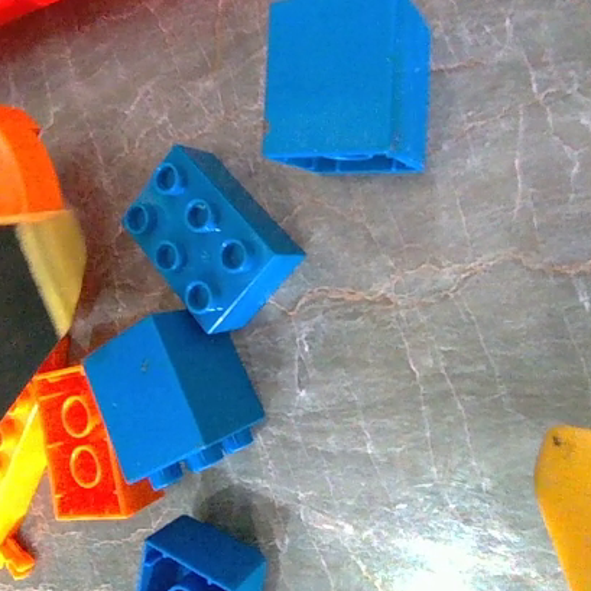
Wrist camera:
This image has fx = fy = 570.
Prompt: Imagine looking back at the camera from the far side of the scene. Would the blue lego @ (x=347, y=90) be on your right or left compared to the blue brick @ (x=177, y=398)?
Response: Left

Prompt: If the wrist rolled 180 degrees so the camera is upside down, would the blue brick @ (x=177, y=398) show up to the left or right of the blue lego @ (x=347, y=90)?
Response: Right

